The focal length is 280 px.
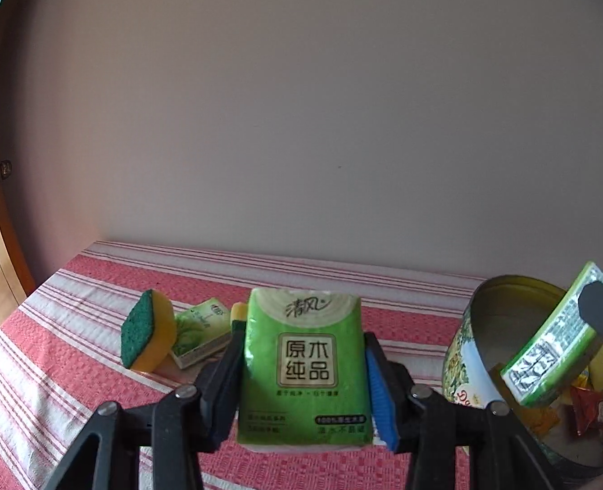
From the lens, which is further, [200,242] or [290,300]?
[200,242]

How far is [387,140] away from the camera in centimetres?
32.7

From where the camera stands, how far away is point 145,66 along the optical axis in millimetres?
318

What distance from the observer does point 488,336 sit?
0.254 meters

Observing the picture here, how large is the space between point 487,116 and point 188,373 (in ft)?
1.514

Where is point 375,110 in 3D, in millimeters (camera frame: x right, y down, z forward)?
(92, -173, 312)

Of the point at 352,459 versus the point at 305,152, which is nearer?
the point at 352,459

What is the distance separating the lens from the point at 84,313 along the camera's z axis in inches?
10.65

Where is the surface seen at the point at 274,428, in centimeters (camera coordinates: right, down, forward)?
(-0.9, 5.9, 7.4)

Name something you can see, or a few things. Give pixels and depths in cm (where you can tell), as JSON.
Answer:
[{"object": "green tissue pack", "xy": [304, 366], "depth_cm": 8.7}, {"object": "striped cloth", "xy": [63, 366]}]

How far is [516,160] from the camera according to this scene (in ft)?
0.963

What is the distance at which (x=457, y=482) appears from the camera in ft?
0.399

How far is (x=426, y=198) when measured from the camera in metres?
0.350

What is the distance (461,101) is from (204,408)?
397mm

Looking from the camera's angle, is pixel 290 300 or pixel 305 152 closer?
pixel 290 300

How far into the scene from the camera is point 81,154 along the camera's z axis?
0.397 metres

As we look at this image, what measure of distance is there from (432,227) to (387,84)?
0.678 feet

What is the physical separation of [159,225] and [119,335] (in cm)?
23.5
